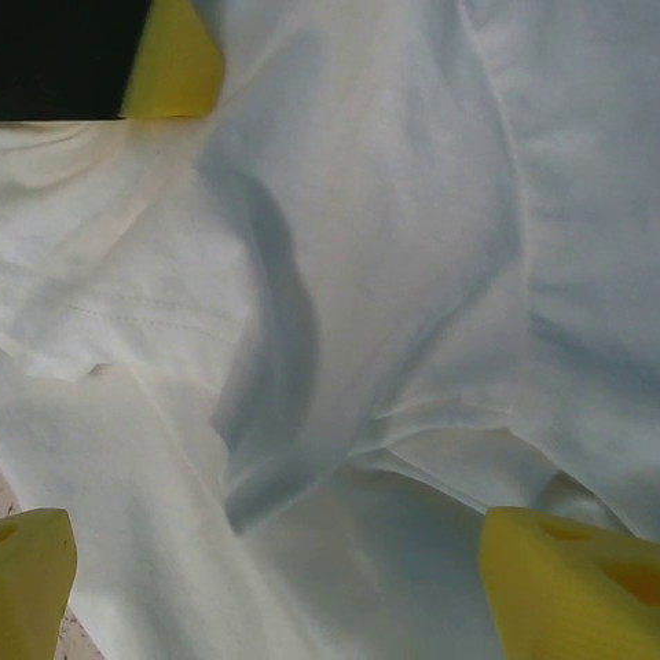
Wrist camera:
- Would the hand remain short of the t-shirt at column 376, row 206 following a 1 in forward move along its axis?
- yes
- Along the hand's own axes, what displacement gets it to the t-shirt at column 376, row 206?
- 1.1 in to the right, 1.6 in up, 2.9 in forward
